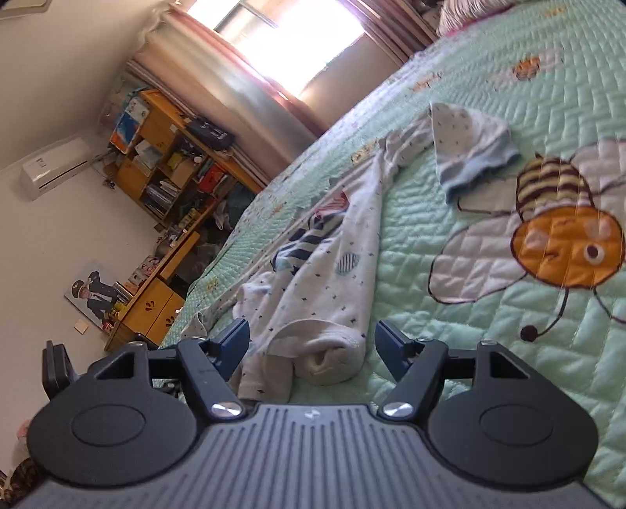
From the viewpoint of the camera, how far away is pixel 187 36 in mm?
1918

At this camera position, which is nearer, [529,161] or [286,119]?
[529,161]

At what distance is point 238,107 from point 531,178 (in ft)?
8.436

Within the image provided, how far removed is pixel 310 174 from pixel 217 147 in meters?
1.739

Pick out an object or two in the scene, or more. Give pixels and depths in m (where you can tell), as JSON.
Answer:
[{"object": "large bee", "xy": [567, 235]}, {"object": "pale blue cuff", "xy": [476, 159], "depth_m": 0.202}, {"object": "green quilt", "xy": [502, 318], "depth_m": 0.119}, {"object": "bright window", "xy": [297, 43]}, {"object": "desk", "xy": [168, 165], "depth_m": 2.397}]

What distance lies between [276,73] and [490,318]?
2712mm

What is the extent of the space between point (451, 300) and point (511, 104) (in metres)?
0.241

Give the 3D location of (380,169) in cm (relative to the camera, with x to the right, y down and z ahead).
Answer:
(9.3, -11.9, 38.8)

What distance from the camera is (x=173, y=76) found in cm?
212.5

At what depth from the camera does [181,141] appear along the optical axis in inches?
90.89

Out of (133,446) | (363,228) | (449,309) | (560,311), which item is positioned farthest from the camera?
(363,228)

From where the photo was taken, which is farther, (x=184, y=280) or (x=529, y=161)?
(x=184, y=280)

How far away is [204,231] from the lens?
8.176 feet

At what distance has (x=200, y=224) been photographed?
239.6 cm

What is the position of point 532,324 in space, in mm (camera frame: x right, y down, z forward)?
(100, 32, 103)

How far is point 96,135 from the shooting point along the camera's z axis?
2393 mm

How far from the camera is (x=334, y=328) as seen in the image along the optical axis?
0.200 meters

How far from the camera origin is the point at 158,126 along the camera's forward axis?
211.3 centimetres
